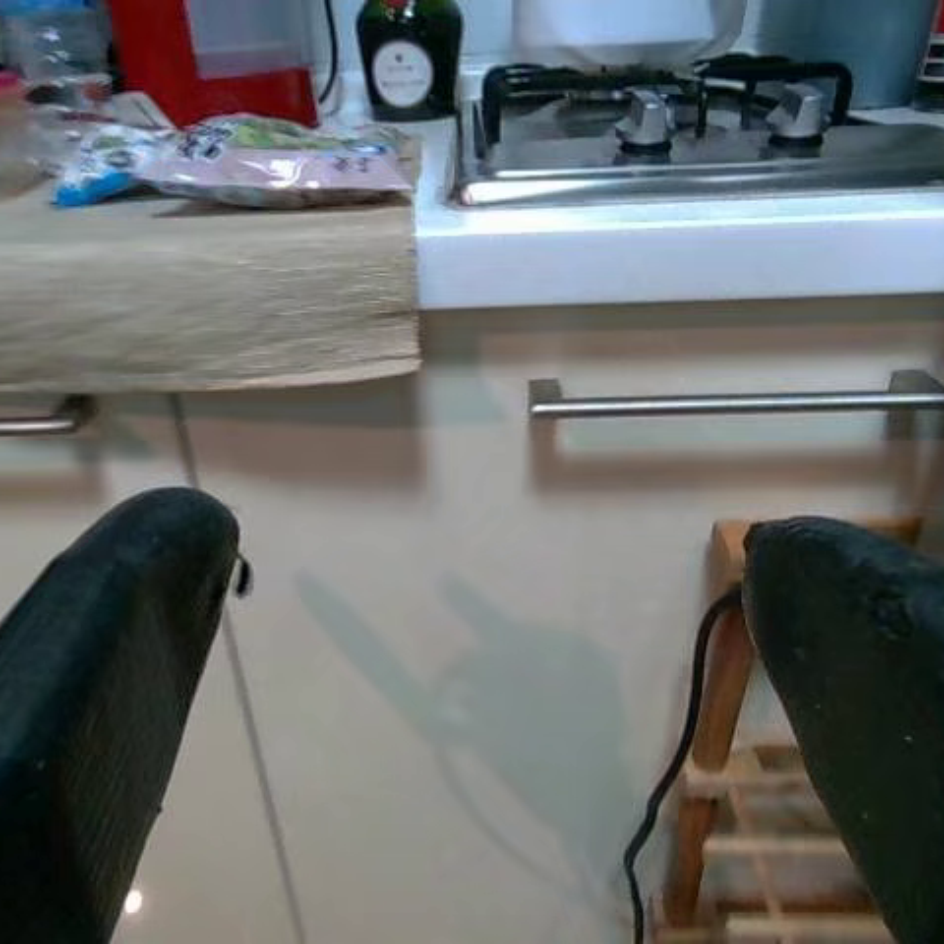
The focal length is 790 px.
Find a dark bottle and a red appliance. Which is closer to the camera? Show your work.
Dark bottle: pixel (412, 38), depth: about 70.0 cm
Red appliance: pixel (205, 58), depth: about 61.9 cm
Comparison: 61.9 < 70.0
Closer: red appliance
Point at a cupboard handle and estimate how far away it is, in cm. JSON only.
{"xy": [913, 392], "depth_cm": 36.5}
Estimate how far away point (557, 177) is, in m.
0.39
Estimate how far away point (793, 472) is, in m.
0.41
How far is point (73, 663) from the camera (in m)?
0.06
